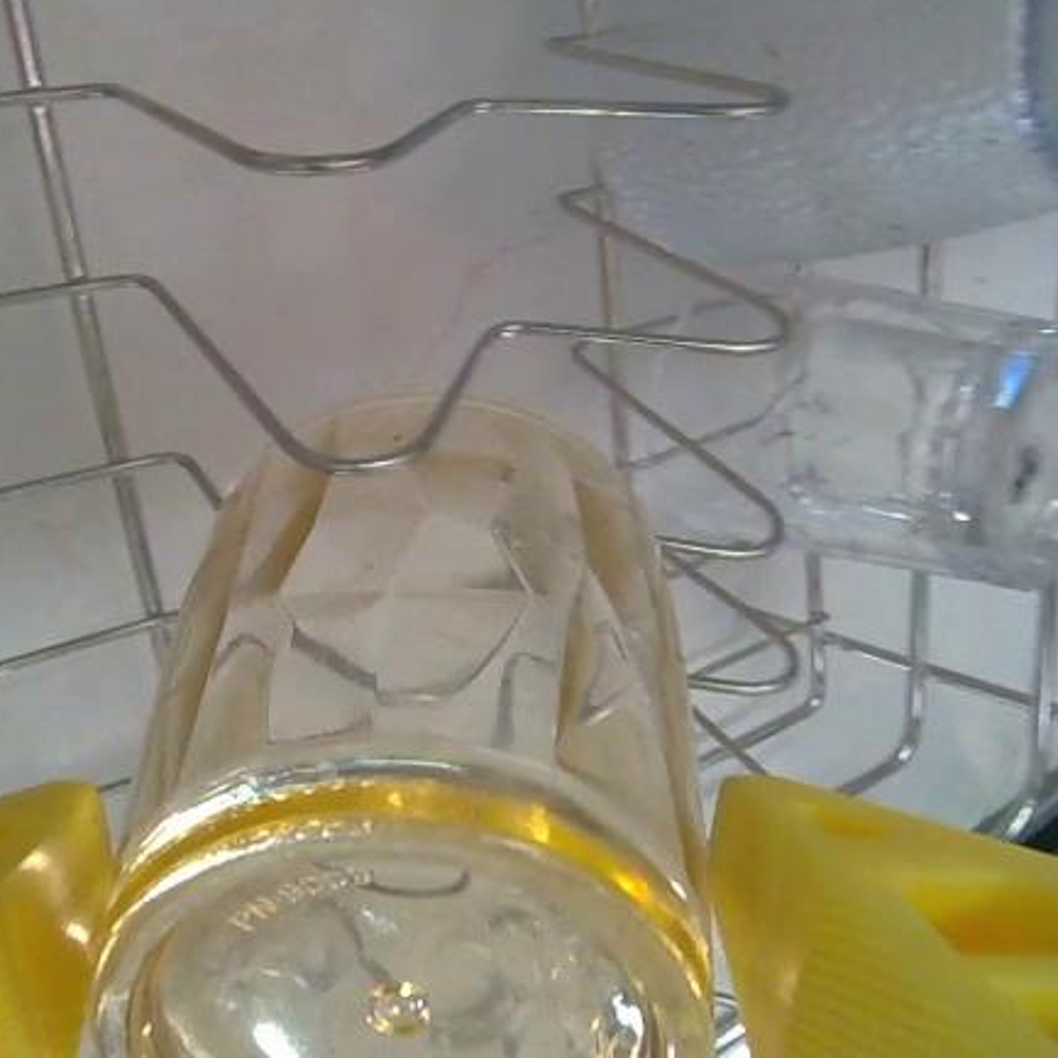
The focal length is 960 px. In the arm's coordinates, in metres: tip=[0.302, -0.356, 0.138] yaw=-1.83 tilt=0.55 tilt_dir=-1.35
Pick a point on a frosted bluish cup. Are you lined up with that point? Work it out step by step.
Frosted bluish cup: at (858, 57)
Going straight down, the gripper lands at: (410, 827)
Gap right in the image: about 0.096 m
Gap up in the image: about 0.084 m
Image right, in the arm's axes = (cos(yaw), sin(yaw)) = (cos(-1.83), sin(-1.83)) = (-0.256, -0.967)
Image up, in the arm's axes = (-sin(yaw), cos(yaw)) = (0.967, -0.256)
Move = gap right * image right + gap up * image up = 0.096 * (-0.256, -0.967) + 0.084 * (0.967, -0.256) = (0.057, -0.114) m
New position = tip + move = (0.302, -0.356) + (0.057, -0.114) = (0.359, -0.470) m
Distance to move = sqrt(0.057^2 + (-0.114)^2) = 0.127 m
Lined up (within 0.02 m)? 0.127 >= 0.02, so no
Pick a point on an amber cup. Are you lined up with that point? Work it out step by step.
Amber cup: at (394, 790)
Going straight down, the gripper lands at: (410, 827)
Gap right in the image: about -0.009 m
Gap up in the image: about 0.014 m
Image right, in the arm's axes = (cos(yaw), sin(yaw)) = (cos(-1.83), sin(-1.83)) = (-0.256, -0.967)
Image up, in the arm's axes = (-sin(yaw), cos(yaw)) = (0.967, -0.256)
Move = gap right * image right + gap up * image up = -0.009 * (-0.256, -0.967) + 0.014 * (0.967, -0.256) = (0.016, 0.005) m
New position = tip + move = (0.302, -0.356) + (0.016, 0.005) = (0.318, -0.351) m
Distance to move = sqrt(0.016^2 + 0.005^2) = 0.017 m
Lined up (within 0.02 m)? 0.017 < 0.02, so yes
